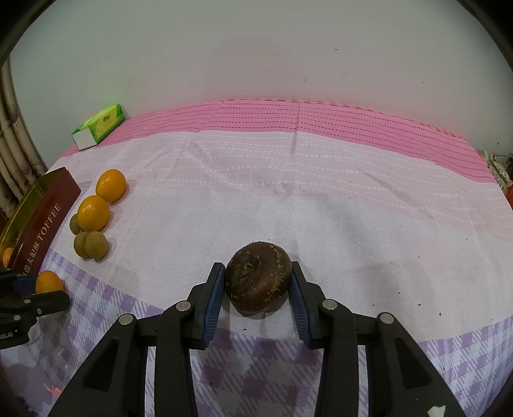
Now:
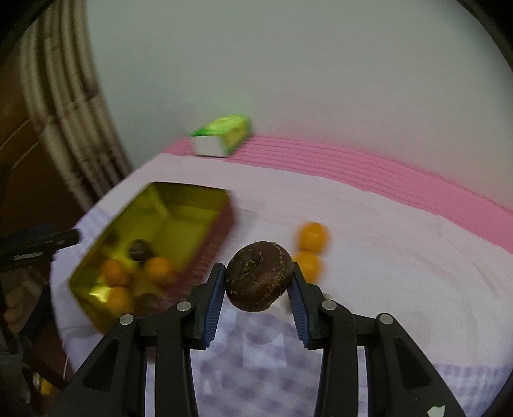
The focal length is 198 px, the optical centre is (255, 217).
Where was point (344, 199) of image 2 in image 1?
[171, 146]
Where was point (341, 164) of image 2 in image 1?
[190, 117]
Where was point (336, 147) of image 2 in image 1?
[193, 104]
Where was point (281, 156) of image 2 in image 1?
[138, 128]
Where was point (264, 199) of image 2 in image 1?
[104, 169]
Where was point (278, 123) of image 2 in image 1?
[142, 100]
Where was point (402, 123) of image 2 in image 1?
[256, 57]
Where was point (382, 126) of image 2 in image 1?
[234, 68]
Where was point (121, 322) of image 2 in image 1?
on the gripper
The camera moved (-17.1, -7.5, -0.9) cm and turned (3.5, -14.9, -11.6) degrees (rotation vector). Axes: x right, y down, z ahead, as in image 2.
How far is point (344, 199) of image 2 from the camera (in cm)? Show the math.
In image 1: (171, 146)
Lens distortion: too large to triangulate
Depth ≈ 29.0 cm
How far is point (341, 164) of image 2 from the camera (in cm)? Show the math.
In image 1: (190, 117)
Lens distortion: too large to triangulate
Depth ≈ 36.1 cm
